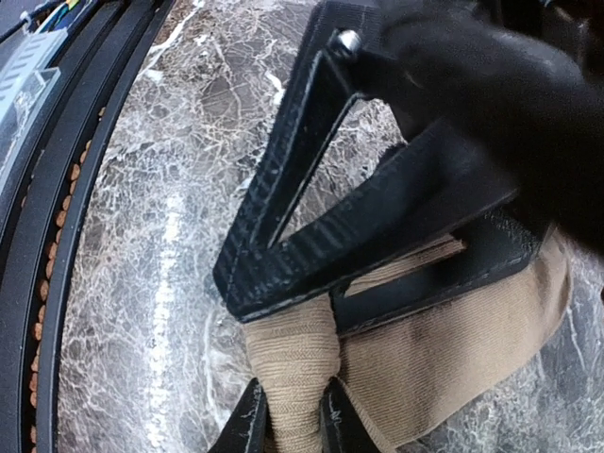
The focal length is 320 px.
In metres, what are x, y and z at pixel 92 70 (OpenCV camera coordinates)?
(-0.124, -0.097, 0.158)

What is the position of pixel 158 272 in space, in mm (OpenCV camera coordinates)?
(-51, 17, 114)

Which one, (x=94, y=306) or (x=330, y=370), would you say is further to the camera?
(x=94, y=306)

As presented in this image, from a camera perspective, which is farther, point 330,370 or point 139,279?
point 139,279

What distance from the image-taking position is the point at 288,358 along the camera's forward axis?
8.2 cm

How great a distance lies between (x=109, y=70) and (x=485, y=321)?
0.775 feet

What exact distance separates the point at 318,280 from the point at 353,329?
0.044 m

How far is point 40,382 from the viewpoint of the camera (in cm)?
8.9

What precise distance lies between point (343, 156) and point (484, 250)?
0.245ft

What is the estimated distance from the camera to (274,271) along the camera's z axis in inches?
3.04

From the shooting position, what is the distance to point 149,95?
15.1 centimetres

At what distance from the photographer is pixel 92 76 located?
0.509ft

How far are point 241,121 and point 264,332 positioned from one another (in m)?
0.102

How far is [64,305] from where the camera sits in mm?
104

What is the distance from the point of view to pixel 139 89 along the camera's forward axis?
15.3 centimetres

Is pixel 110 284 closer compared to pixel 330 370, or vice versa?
pixel 330 370

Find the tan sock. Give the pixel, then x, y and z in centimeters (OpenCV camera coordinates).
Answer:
(452,350), at (6.1, 4.7, 10.8)

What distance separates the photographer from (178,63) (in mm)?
163
